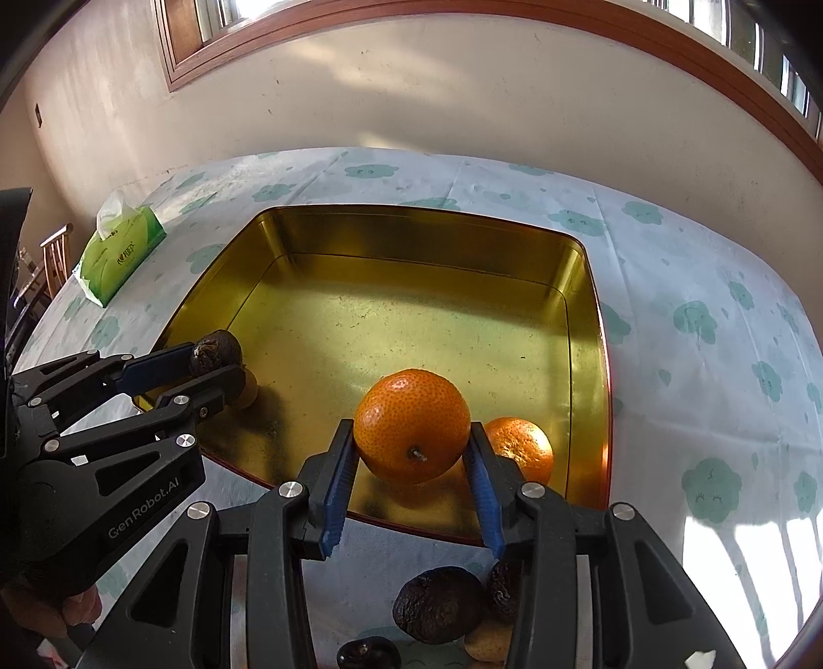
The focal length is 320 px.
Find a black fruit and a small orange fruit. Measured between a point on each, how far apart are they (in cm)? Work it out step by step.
Black fruit: pixel (218, 349), depth ≈ 14.8 cm
Small orange fruit: pixel (412, 421), depth ≈ 9.7 cm
Offset across the image ≈ 10.5 cm
Depth offset = 14.8 − 9.7 = 5.1 cm
Total distance = √(offset across the image² + depth offset²) = √(10.5² + 5.1²) = 11.7 cm
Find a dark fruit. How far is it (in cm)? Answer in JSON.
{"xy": [504, 577], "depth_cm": 10.1}
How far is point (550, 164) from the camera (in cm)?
41.2
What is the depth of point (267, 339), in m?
0.20
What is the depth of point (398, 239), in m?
0.21
